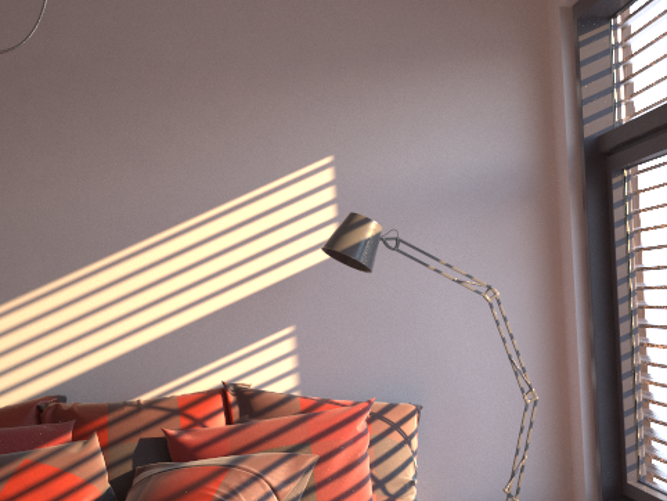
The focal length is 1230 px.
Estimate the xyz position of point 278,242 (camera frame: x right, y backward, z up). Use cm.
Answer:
(-21, -480, 3)

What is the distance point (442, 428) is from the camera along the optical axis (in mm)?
4809

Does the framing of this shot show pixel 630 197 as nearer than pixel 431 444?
Yes

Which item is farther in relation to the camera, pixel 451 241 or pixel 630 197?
pixel 451 241

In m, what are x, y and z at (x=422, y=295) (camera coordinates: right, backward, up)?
(0.35, -4.83, -0.18)

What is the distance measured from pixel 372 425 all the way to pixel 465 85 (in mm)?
1392

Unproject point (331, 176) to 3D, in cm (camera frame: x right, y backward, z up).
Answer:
(0, -482, 28)

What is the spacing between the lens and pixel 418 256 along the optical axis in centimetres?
483

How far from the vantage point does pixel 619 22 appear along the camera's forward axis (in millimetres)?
4543

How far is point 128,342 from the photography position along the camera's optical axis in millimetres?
4755

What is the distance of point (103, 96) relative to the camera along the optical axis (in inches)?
189

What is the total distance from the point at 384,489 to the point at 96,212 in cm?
153

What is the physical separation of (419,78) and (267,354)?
1.22 meters

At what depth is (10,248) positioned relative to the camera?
4.74m

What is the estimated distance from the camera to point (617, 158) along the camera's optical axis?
4.47 metres

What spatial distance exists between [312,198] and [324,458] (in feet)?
3.78

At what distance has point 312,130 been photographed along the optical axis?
4.83 m

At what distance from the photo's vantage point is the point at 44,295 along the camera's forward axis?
474 cm

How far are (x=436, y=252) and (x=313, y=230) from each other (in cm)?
49

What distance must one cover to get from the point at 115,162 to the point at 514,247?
1565mm

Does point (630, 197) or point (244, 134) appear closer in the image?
point (630, 197)
